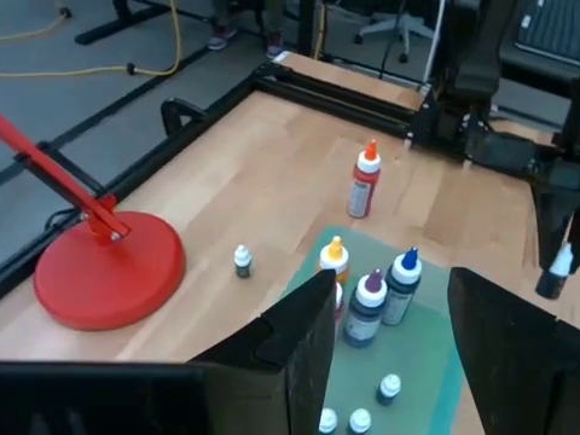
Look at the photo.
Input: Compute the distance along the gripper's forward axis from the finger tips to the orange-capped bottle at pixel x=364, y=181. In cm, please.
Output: 39.4
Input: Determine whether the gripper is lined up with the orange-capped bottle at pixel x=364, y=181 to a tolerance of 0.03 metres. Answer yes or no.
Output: no
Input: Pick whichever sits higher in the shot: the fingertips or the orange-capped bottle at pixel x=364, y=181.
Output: the orange-capped bottle at pixel x=364, y=181
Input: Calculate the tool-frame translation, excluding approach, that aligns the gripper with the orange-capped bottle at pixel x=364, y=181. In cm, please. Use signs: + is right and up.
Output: (0.9, -6.9)
